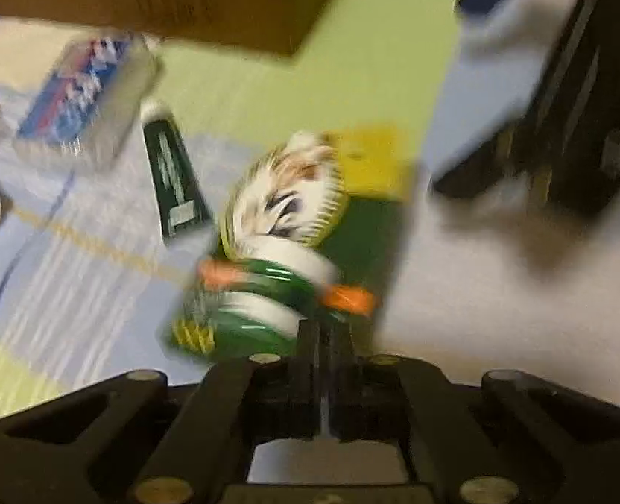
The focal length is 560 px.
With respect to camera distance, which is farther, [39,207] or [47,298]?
[39,207]

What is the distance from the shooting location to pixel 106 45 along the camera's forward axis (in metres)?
0.285

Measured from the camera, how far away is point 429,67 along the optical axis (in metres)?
0.279

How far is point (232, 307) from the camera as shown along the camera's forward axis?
0.582 feet

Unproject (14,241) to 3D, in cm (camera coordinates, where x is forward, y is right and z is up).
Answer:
(26.8, -15.8, 0.2)

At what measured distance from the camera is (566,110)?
0.132 meters

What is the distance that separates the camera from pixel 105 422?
79 millimetres

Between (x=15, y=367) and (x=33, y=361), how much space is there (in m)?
0.011

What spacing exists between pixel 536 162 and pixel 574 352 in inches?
3.78

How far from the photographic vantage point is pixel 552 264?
0.720 feet

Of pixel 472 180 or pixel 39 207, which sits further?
pixel 39 207

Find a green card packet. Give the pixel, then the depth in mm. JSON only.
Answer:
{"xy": [308, 216], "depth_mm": 193}

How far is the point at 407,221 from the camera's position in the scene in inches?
9.43

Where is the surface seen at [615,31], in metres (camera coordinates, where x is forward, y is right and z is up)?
(0.116, 0.077, 0.054)

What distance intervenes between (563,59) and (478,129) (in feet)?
0.401

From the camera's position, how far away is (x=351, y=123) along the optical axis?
268 mm

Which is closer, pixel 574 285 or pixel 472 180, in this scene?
pixel 472 180

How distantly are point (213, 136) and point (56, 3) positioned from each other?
0.571ft
